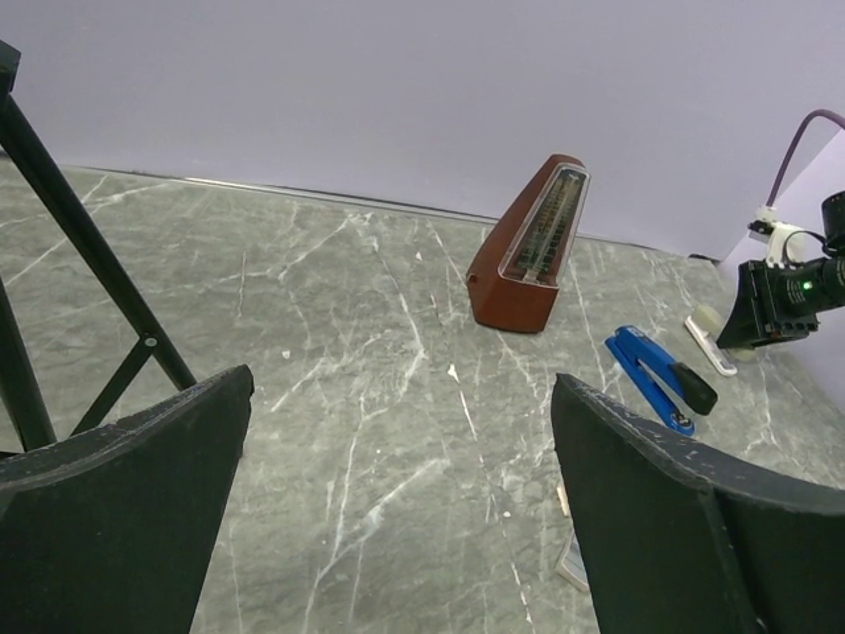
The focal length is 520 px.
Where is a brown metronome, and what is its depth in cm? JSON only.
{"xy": [518, 267], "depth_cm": 60.0}
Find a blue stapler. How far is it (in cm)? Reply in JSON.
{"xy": [635, 350], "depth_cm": 64.4}
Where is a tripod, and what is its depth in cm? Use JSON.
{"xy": [21, 144], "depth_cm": 20.4}
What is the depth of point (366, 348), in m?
0.551
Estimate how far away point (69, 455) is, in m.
0.085
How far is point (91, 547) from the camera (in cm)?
7.9
